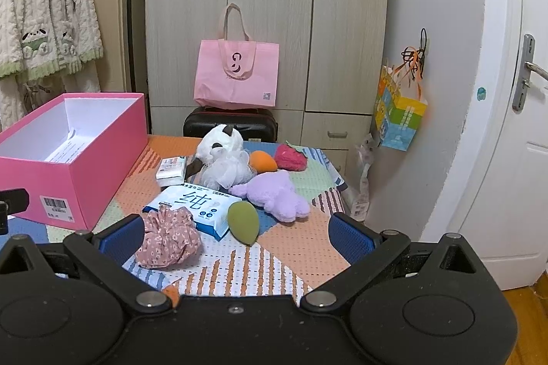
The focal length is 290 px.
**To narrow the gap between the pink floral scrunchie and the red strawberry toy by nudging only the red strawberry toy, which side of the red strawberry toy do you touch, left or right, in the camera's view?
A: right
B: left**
A

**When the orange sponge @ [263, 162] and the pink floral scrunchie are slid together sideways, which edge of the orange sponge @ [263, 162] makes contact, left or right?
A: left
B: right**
A

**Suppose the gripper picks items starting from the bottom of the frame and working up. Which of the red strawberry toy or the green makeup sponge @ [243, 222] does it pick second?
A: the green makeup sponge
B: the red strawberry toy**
B

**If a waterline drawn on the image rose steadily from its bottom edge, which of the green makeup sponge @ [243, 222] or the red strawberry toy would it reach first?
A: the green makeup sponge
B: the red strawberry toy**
A

